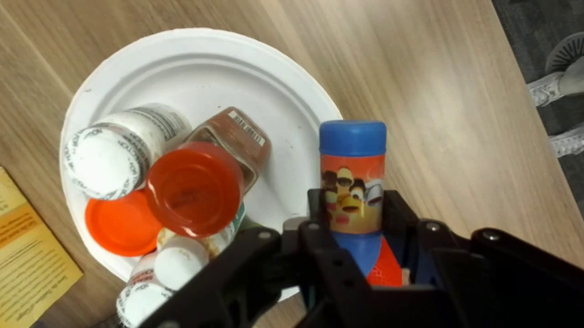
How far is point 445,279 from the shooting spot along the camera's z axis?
91 mm

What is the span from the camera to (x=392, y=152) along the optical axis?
254 millimetres

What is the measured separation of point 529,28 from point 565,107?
356 mm

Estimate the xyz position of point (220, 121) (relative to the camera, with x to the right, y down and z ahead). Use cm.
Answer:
(-4.2, -2.5, 19.0)

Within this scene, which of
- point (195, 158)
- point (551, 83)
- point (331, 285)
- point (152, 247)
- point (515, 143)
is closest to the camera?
point (331, 285)

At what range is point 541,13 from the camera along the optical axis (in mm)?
1114

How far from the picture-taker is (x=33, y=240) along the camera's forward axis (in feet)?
0.863

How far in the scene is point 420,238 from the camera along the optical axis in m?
0.120

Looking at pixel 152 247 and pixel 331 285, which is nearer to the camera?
pixel 331 285

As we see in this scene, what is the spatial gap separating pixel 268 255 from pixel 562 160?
5.386ft

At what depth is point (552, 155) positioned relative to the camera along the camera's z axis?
250 millimetres

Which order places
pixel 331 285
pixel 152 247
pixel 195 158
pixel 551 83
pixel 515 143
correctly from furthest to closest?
pixel 551 83, pixel 515 143, pixel 152 247, pixel 195 158, pixel 331 285

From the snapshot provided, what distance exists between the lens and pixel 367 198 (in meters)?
0.164

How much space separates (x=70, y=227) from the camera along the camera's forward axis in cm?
28.2

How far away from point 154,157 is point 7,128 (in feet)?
0.535

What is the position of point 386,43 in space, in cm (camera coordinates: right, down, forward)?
(6.4, -8.5, 23.1)

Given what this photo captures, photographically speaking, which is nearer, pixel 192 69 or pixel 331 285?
pixel 331 285

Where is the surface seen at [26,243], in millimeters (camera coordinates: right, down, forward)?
(-205, 60, 256)

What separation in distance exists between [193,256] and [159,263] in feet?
0.061

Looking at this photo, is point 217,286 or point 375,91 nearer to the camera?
point 217,286

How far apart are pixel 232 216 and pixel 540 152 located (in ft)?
0.771

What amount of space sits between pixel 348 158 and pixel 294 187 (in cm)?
10.7

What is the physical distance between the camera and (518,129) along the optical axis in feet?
0.806
